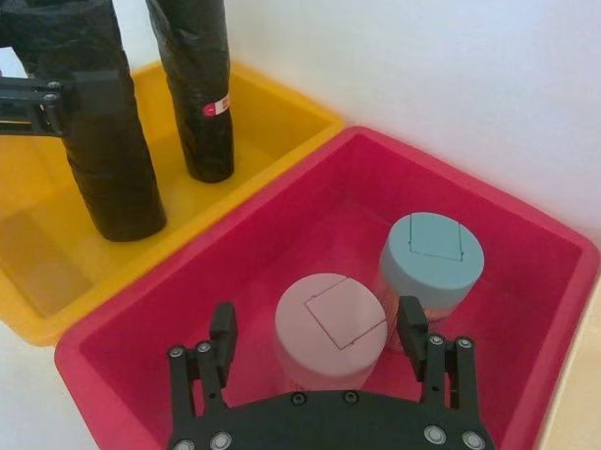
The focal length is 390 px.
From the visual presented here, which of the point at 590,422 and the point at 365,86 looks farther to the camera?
the point at 365,86

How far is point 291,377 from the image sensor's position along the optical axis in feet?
0.555

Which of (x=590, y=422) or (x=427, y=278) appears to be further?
(x=590, y=422)

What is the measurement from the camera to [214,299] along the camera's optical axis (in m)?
0.240

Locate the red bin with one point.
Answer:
[534,325]

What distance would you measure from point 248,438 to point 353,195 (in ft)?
0.785

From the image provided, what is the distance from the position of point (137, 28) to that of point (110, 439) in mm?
411

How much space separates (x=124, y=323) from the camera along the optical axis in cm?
18.4

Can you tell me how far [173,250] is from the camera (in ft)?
0.666

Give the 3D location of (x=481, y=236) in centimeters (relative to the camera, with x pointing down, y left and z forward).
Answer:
(0.8, -12.3, 26.1)

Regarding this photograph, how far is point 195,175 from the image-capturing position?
330 millimetres

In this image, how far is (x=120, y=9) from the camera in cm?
41.4

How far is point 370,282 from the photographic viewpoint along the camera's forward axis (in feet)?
0.900

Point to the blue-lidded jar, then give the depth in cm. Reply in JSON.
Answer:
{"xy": [431, 250], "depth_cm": 19.5}

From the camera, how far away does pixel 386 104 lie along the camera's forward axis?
28.7 cm

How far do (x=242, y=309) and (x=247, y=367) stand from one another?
0.039m

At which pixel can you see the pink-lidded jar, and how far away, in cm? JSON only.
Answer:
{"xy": [330, 320], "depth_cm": 16.7}

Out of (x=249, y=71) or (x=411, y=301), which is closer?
(x=411, y=301)

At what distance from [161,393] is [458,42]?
27.2cm

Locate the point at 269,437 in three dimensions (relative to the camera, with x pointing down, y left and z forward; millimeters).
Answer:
(56, 8, 100)
